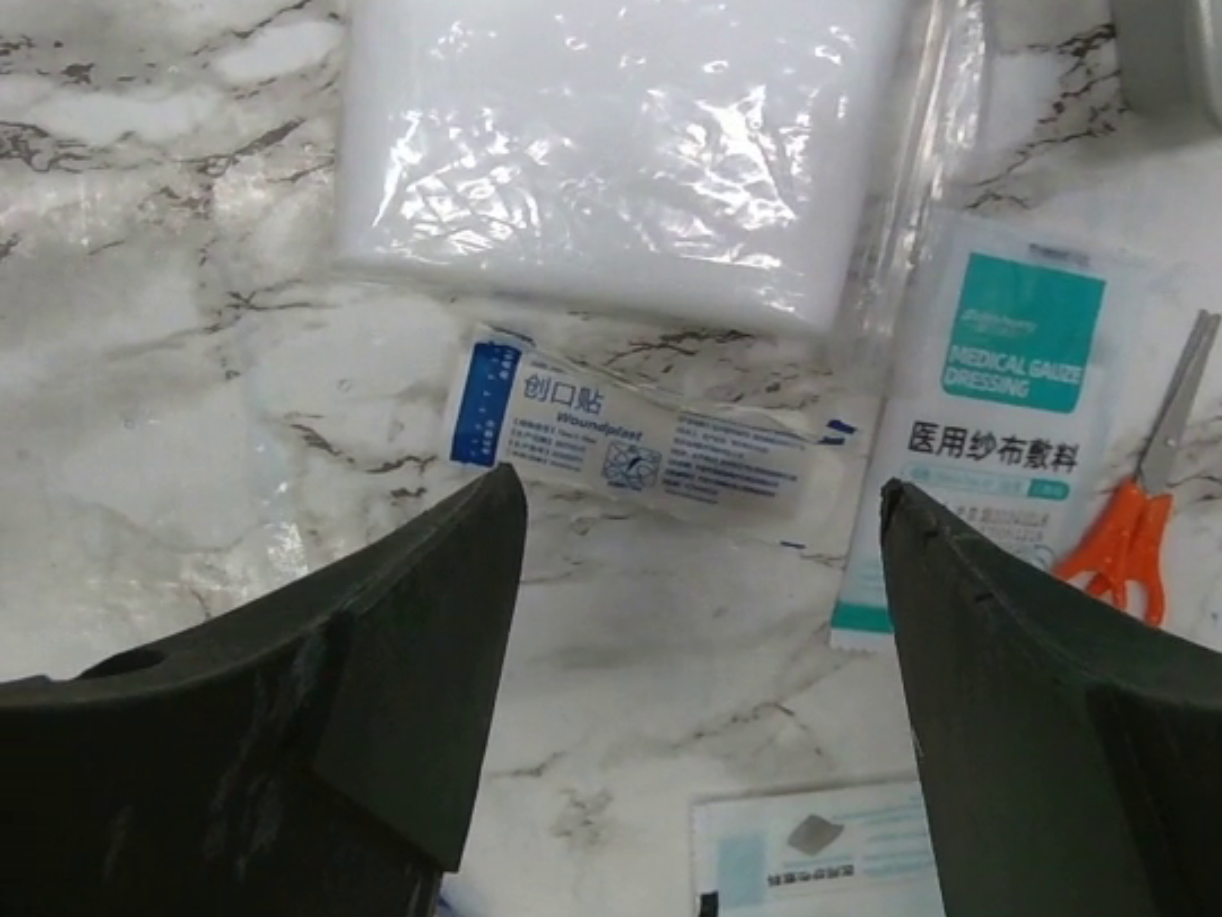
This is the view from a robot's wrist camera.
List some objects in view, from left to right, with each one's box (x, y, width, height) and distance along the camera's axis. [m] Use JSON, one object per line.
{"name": "white adhesive bandage packet", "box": [443, 330, 422, 223], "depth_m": 0.188}
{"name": "white adhesive bandage packet", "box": [831, 215, 319, 433], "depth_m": 0.201}
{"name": "orange-handled scissors", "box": [1055, 312, 167, 314], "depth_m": 0.217}

